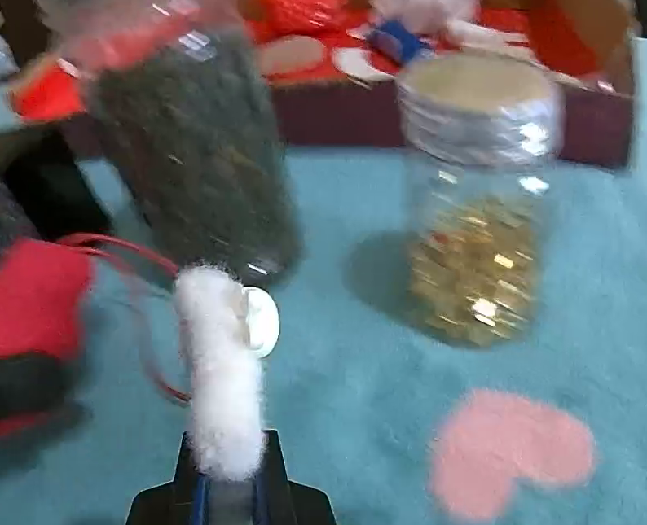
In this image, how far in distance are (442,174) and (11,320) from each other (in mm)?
129

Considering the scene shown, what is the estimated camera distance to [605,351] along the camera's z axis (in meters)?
0.141

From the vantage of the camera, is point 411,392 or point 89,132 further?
point 89,132

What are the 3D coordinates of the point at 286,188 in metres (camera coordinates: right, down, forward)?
(-0.013, -0.026, 0.178)

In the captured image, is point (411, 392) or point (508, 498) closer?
point (508, 498)

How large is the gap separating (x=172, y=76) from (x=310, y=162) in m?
0.122

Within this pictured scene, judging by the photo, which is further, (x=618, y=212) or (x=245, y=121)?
(x=618, y=212)

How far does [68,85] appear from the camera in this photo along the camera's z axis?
1.056 ft

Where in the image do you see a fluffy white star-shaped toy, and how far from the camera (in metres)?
[222, 386], 0.089 metres

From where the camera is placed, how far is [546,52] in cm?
30.5

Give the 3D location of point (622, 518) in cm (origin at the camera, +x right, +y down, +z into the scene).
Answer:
(8.2, 6.2, 10.2)

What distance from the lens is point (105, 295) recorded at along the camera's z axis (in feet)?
0.645

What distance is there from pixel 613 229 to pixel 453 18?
8.55 inches

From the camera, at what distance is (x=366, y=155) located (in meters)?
0.241

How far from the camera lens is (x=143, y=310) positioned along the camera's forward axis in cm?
18.6

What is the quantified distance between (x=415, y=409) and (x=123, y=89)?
0.122 meters

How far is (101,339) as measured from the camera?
178 mm

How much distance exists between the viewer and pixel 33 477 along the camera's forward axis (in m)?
0.134
